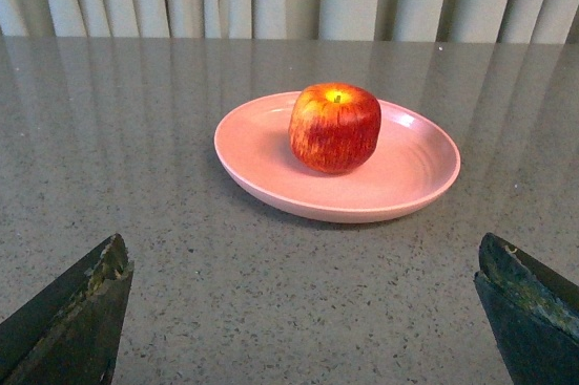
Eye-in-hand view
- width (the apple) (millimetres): 67
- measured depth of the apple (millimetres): 300
